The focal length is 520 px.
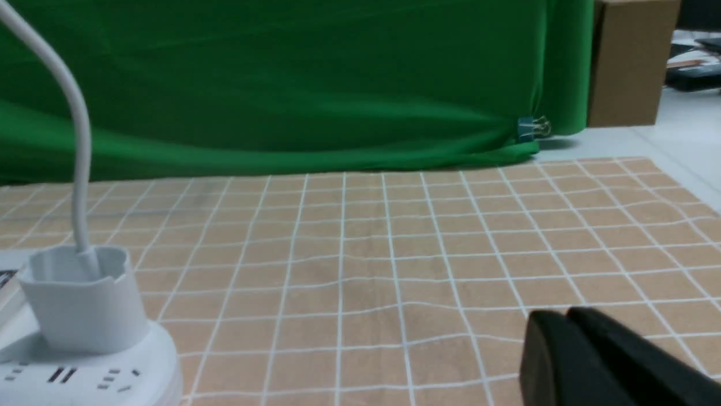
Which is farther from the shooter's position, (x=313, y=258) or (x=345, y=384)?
(x=313, y=258)

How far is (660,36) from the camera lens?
0.63 m

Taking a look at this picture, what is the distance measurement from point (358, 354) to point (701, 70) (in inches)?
28.76

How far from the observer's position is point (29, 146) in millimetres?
632

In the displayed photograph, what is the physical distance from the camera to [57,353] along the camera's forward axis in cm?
34.3

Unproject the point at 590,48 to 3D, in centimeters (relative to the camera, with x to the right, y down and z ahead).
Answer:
(26.7, -17.8, 60.7)

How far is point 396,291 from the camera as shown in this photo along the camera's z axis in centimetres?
42.7

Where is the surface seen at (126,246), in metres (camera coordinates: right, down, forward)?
(-0.231, 0.043, 0.522)

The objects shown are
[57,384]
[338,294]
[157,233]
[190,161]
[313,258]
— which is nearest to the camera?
[57,384]

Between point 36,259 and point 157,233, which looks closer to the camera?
point 36,259

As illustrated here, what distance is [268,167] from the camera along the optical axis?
25.47 inches

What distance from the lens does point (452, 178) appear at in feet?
1.99

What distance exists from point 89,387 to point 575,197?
46.7 centimetres

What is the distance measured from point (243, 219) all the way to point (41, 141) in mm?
281

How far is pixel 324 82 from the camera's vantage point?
1.982 feet

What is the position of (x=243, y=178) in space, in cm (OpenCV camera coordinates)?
(-14.3, -3.0, 64.6)

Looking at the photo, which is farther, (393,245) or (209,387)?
(393,245)

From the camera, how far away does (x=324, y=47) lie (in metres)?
0.58

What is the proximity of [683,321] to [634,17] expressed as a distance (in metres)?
0.40

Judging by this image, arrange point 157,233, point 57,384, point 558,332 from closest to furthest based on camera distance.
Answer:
point 558,332 < point 57,384 < point 157,233

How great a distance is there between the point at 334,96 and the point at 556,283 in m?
0.33

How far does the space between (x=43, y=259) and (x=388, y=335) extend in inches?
9.46

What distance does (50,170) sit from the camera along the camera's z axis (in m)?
0.65
